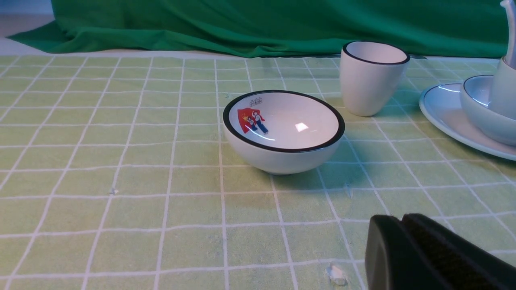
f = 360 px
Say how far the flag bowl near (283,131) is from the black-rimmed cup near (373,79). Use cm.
That's roughly 12.4 cm.
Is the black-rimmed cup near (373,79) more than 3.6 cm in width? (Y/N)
Y.
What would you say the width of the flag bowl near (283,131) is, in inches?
My estimate is 4.2 in.
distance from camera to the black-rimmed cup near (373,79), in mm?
About 418 mm.
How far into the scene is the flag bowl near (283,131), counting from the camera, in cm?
I'd estimate 39.3 cm.
